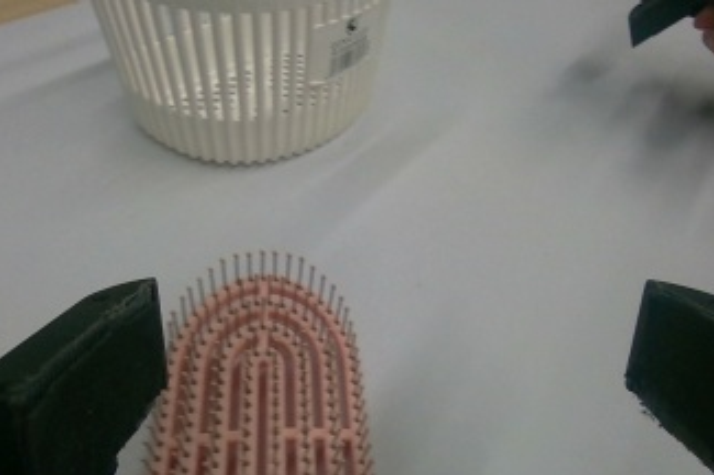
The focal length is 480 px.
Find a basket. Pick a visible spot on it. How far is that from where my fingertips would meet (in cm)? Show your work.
Where the fingertips would meet: pixel (394, 295), depth ~ 11.4 cm
Basket: pixel (249, 71), depth ~ 21.0 cm
Ahead = object depth - fingertip depth = 21.0 - 11.4 = 9.6 cm
Right of the fingertips ~ -5.6 cm
Down from the fingertips ~ -9.3 cm
Total distance = sqrt(ahead**2 + right**2 + down**2) = sqrt(9.6**2 + (-5.6)**2 + (-9.3)**2) = 14.5 cm
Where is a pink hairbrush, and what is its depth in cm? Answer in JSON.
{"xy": [262, 465], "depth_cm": 15.5}
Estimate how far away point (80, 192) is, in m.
0.231
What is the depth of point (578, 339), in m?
0.214
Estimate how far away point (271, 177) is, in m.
0.254
